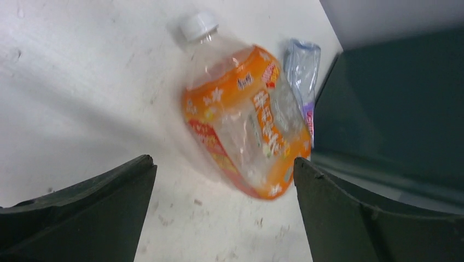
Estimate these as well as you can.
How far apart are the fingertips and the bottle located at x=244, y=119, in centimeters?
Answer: ~6.9 centimeters
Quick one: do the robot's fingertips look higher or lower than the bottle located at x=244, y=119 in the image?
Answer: lower
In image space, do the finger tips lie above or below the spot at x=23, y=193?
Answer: above
